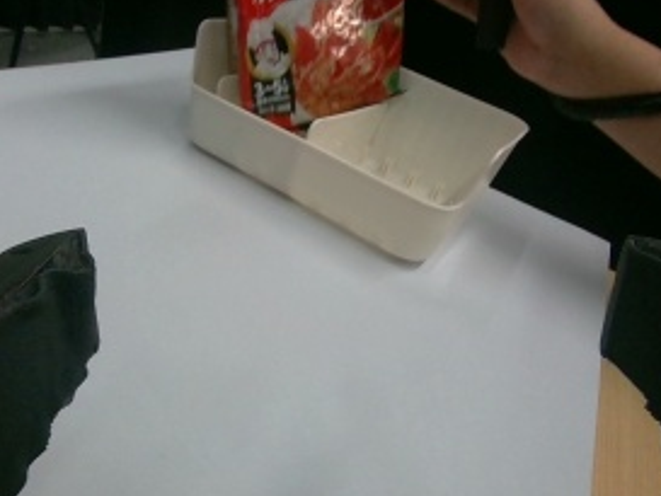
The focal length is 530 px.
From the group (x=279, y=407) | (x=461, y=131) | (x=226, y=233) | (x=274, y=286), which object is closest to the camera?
(x=279, y=407)

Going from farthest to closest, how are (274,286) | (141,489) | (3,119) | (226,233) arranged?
(3,119) → (226,233) → (274,286) → (141,489)

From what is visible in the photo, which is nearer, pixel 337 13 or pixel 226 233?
pixel 226 233

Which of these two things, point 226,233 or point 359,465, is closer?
point 359,465

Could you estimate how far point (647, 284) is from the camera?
8.5cm

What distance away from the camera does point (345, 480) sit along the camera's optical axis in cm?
21.3

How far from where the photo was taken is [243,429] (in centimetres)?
21.6

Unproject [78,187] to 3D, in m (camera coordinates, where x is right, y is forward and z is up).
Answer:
(-0.158, 0.319, 0.038)

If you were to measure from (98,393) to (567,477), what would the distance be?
0.215 m

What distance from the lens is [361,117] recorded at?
1.403 ft

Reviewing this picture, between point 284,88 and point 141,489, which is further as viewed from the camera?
point 284,88

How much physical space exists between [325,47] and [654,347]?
34.6 centimetres

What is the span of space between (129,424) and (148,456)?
16mm

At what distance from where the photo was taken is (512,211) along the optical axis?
1.645ft

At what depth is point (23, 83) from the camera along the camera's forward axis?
413mm

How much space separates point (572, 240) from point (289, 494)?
1.276 feet

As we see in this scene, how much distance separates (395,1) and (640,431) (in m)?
0.333

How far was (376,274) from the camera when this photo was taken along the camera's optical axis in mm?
342

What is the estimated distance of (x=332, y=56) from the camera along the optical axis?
0.389m

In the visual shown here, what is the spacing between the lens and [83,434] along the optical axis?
192 mm

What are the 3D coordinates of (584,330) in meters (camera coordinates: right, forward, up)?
(0.172, 0.368, -0.056)

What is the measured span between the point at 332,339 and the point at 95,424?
0.124 m

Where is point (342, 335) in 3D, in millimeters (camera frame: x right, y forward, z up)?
(6, 284, -47)
